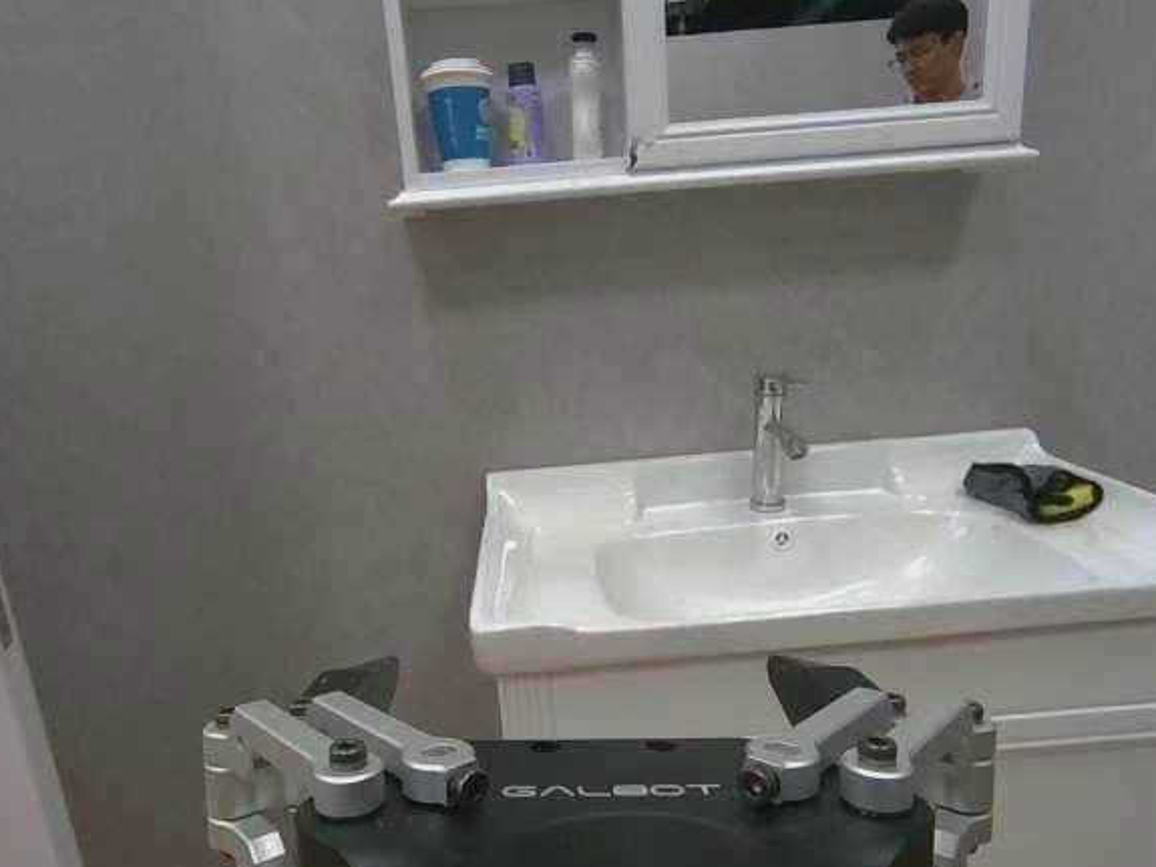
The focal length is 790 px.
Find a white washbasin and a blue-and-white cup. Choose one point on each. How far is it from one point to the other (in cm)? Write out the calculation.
White washbasin: at (624, 560), depth ≈ 105.4 cm
Blue-and-white cup: at (457, 85), depth ≈ 95.0 cm
Difference across the image ≈ 61.9 cm
Depth difference = 105.4 - 95.0 = 10.4 cm
Distance = √(difference across the image² + depth difference²) = √(61.9² + 10.4²) = 62.8 cm
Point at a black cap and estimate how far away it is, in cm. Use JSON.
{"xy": [521, 71], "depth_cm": 96.9}
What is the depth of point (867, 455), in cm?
115.4
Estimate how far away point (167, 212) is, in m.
1.064
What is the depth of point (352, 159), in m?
1.053
